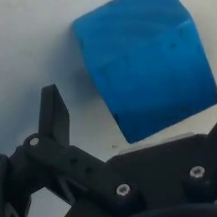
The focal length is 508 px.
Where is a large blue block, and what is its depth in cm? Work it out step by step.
Pixel: (147, 58)
Endpoints: (95, 85), (198, 34)
Apparent size = √((198 − 95)² + (85 − 34)²) = 115 px
True size ≈ 5.0 cm
Depth = focal length × true size / apparent size = 508 × 5.0 / 115 = 22.1 cm
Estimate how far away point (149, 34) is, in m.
0.225
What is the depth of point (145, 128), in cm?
24.9
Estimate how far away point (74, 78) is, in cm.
27.7
